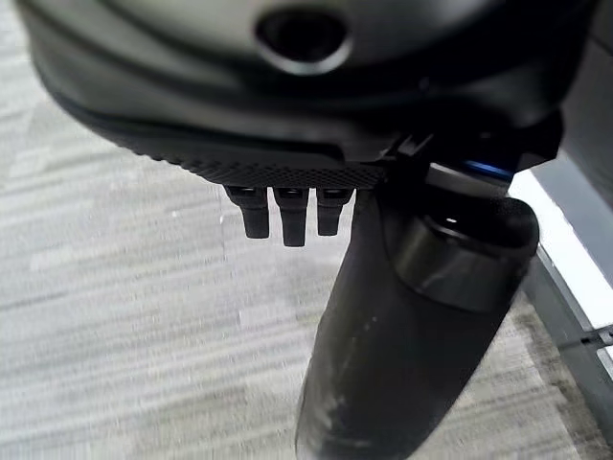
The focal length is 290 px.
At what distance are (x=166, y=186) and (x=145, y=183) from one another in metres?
0.047

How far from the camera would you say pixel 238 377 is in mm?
423

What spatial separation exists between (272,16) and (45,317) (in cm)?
63.1

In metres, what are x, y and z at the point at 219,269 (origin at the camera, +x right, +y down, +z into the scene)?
(-0.166, 0.043, 0.497)

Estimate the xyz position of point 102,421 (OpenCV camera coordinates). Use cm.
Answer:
(-29.7, 24.3, 40.7)

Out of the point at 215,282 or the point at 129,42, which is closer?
the point at 129,42

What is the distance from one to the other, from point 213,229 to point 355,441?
1.673 ft

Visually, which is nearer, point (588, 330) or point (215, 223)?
point (588, 330)

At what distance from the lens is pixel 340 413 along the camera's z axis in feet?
0.232

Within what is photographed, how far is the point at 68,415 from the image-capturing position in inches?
16.22

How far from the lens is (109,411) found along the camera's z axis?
0.412 meters

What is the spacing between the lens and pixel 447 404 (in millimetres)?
66

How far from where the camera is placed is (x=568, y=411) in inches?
15.26

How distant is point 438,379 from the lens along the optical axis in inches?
2.43

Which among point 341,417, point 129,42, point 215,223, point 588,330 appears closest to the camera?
point 129,42

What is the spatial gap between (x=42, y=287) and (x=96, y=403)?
9.19 inches

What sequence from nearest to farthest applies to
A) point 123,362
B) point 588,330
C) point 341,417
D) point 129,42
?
point 129,42, point 341,417, point 588,330, point 123,362

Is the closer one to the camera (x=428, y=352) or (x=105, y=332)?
(x=428, y=352)

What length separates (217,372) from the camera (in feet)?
1.403

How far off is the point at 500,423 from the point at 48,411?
2.035ft

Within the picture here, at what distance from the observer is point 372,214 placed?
0.062 metres

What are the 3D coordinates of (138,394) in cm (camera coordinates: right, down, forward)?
(-25.4, 21.2, 42.0)

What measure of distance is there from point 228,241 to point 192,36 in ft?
1.637
